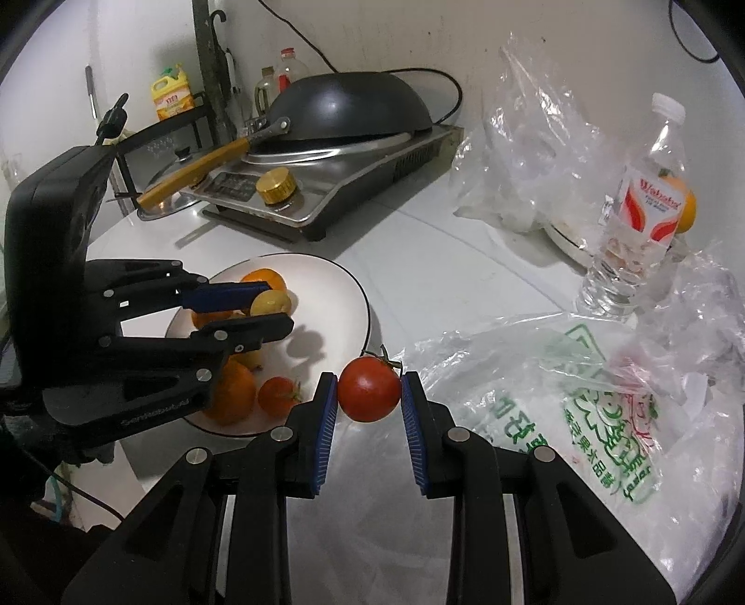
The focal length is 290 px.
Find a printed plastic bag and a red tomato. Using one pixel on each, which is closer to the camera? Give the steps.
Printed plastic bag: pixel (582, 410), depth: about 16.3 cm
Red tomato: pixel (369, 389), depth: about 11.3 cm
Depths: 11.3 < 16.3
Closer: red tomato
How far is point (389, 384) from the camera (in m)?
0.116
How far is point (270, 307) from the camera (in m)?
0.167
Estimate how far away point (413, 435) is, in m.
0.088
